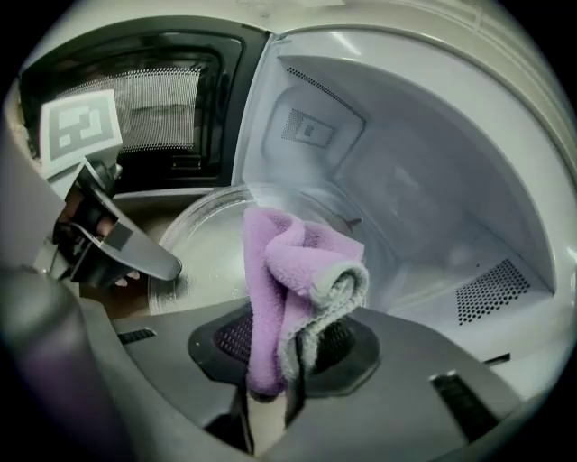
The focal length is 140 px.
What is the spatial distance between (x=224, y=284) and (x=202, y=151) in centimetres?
19.1

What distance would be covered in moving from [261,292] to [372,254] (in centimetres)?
23.4

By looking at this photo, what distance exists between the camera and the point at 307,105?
179mm

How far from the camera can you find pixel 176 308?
0.347ft

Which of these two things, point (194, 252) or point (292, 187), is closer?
point (194, 252)

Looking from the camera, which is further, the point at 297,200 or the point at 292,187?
the point at 292,187

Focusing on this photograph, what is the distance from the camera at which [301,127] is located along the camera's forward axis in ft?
0.720

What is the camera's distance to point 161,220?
164mm

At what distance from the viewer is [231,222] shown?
0.550ft

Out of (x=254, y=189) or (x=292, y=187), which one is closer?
(x=254, y=189)

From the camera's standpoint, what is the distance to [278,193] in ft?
0.712

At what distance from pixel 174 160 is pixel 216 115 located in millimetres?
93

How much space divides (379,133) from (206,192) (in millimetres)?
376

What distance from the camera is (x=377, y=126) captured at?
22.5 cm

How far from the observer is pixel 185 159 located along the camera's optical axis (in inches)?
6.47

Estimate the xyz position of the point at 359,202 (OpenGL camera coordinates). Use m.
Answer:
(0.183, 0.071, -0.330)

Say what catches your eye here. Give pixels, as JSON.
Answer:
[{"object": "bunched purple cloth", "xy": [280, 272]}]

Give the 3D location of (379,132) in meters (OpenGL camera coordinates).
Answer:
(0.199, 0.216, -0.231)
